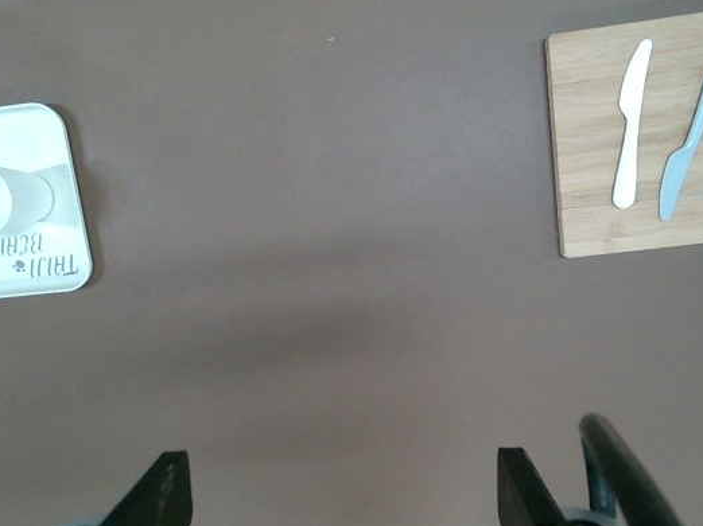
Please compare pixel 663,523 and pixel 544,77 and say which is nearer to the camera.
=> Pixel 663,523.
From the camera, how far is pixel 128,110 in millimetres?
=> Roughly 608 mm.
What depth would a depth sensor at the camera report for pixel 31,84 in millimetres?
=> Roughly 615 mm.
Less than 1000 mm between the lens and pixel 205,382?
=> Yes.
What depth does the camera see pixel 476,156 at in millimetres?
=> Roughly 574 mm.
